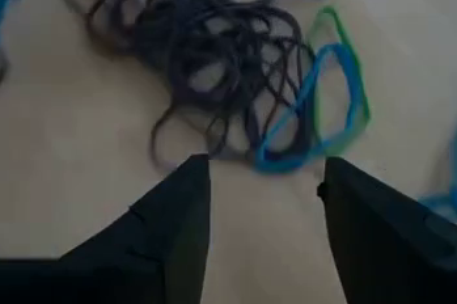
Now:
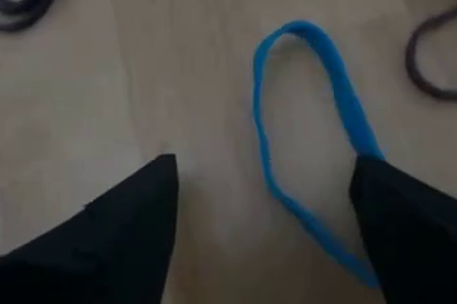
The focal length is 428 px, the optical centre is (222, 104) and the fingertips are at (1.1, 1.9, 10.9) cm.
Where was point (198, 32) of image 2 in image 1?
[10, 154]
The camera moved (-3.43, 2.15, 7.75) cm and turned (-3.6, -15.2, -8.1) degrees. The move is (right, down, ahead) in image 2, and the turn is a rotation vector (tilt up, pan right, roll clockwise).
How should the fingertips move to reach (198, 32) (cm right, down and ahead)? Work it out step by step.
In image 1: (10, 154)
Lens distortion: small
Corrected for the turn = (10, 154) rotated by (3.6, 15.2, 8.1) degrees = (135, 104)
Parallax in y = 104 - 32 = 72 px
Pixels from centre = 104 - 104 = 0 px
Depth = (focal length * move down - pixels from centre * move ahead) / parallax = (428 * 2.15 - 0 * 7.75) / 72 = (920.2 - 0) / 72 = 920.2 / 72 = 12.8 cm
Right of the camera = (x - centre x) * depth / focal length = (198 - 222) * 12.8 / 428 = -0.7 cm
Down from the camera = (y - centre y) * depth / focal length = (32 - 104) * 12.8 / 428 = -2.2 cm
Offset = (right, down, depth) - fingertips = (-0.7, -2.2, 12.8) - (1.1, 1.9, 10.9) = (-1.8, -4.1, 1.9) cm
If I closed now, would that point be between the fingertips? no
